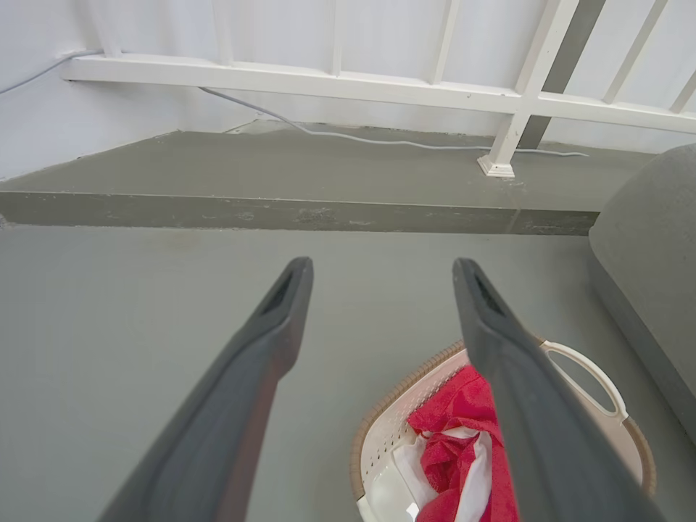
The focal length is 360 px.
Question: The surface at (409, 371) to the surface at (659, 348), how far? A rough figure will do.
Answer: 0.37 metres

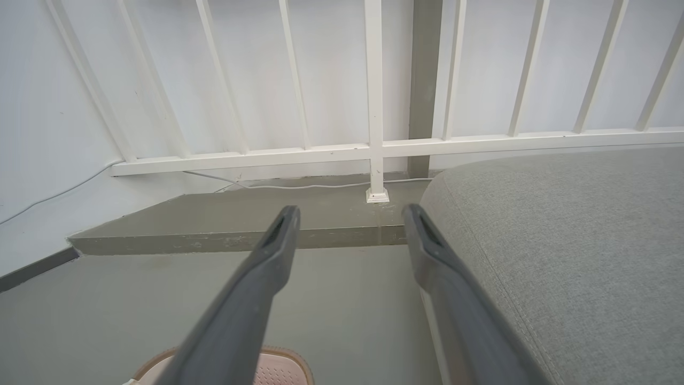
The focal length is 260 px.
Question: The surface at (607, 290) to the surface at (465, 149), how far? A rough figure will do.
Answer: 0.58 metres

